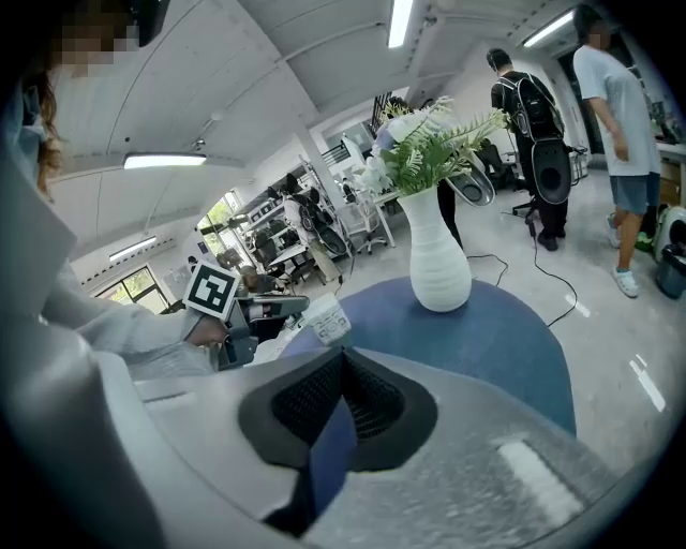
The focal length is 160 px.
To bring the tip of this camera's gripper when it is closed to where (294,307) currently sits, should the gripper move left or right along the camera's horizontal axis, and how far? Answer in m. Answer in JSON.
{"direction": "left", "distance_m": 0.076}

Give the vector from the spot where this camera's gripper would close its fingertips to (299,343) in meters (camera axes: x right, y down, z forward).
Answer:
(-0.096, 0.120, 0.250)

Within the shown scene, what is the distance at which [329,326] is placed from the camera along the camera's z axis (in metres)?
0.30

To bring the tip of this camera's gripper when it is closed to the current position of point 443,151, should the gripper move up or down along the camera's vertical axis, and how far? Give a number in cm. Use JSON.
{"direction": "up", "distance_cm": 18.2}

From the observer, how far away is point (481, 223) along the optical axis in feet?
5.58

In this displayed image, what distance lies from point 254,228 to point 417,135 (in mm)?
3681

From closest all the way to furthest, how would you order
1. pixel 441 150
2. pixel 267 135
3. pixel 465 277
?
pixel 441 150, pixel 465 277, pixel 267 135

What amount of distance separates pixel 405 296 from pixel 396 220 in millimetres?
3501

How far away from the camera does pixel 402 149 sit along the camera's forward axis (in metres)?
0.14

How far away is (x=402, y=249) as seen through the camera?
2195mm

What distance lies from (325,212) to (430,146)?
8.362 ft

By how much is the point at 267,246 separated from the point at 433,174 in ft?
10.50

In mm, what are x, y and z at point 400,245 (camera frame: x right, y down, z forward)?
(854, -378, 2344)

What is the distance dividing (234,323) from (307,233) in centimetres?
198.5

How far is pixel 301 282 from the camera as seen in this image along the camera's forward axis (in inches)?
117.42

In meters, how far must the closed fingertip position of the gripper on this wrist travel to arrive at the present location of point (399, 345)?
0.18

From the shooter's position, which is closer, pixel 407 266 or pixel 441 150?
pixel 441 150

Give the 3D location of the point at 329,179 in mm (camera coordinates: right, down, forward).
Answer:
(-254, -1690, 2797)

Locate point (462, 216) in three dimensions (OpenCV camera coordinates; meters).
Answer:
(1.879, -0.855, 2.160)

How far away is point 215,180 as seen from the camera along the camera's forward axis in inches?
106.31

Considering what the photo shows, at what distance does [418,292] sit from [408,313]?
5.4 cm

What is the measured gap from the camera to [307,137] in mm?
2502

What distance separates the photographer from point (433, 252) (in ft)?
0.71

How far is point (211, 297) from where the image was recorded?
0.18 metres

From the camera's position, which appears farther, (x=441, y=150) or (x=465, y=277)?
(x=465, y=277)

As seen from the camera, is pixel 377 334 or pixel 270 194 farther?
pixel 270 194

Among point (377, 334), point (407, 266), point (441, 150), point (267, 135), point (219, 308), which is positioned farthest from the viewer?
point (267, 135)
